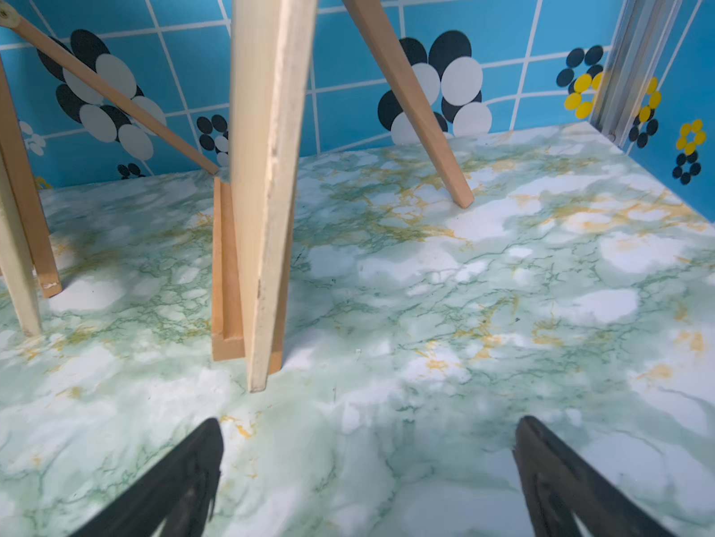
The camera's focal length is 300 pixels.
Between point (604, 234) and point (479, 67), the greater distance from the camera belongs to point (479, 67).
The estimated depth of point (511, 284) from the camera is 0.222 m.
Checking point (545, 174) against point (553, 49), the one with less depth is point (545, 174).
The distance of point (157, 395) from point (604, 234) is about 0.355 m.
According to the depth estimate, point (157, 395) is 0.203 m from the camera.
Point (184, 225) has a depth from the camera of 0.353 m.
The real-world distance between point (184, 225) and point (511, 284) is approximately 0.348 m.
